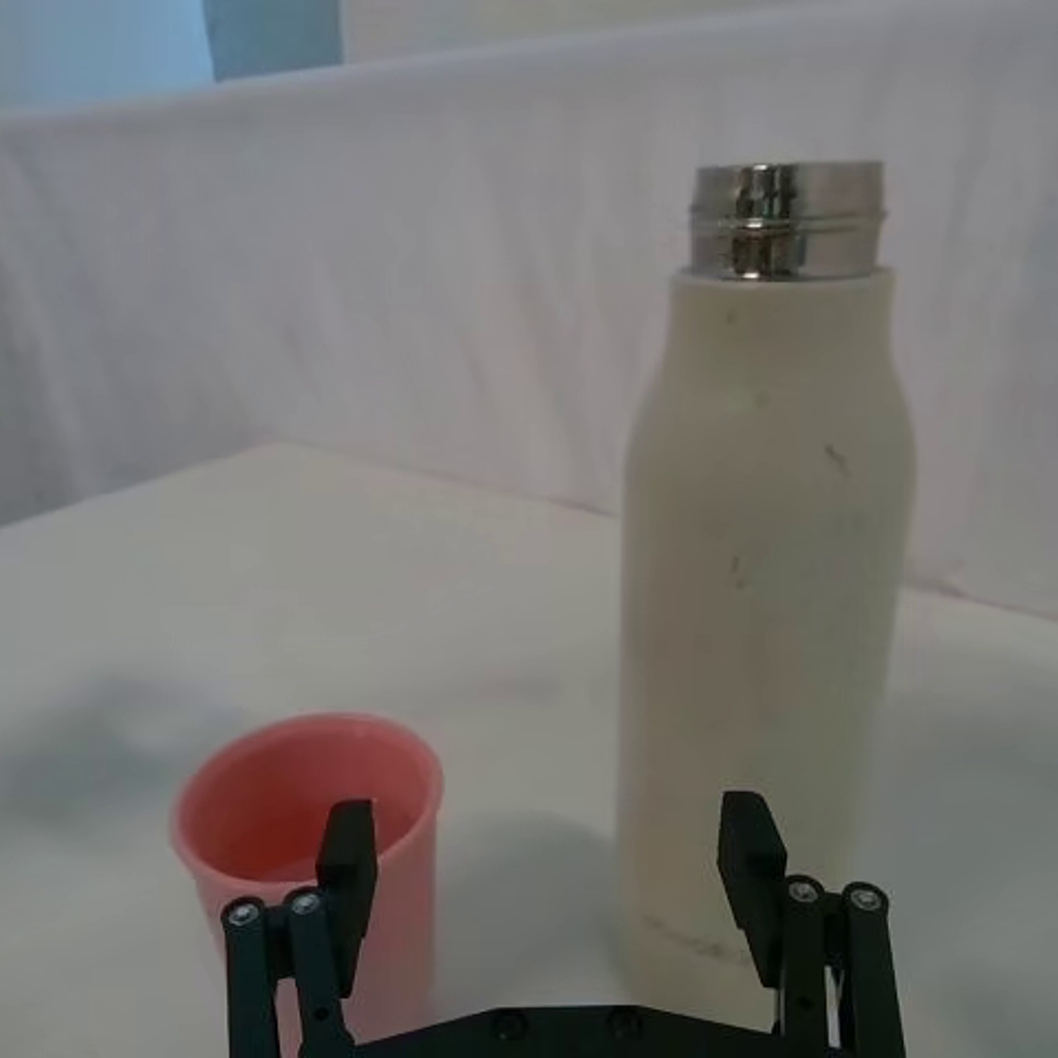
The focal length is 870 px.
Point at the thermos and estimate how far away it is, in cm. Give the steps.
Location: (765, 576)
Edge pixels: (622, 585), (898, 599)
Span in the image = sqrt((898 - 622)^2 + (599 - 585)^2) = 276 px
Actual span ≈ 5.9 cm
Depth = focal length * actual span / span in the image = 870 * 5.9 / 276 = 18.6 cm
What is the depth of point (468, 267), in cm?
59.7
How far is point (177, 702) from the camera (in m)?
0.41
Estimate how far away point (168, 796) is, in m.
0.35
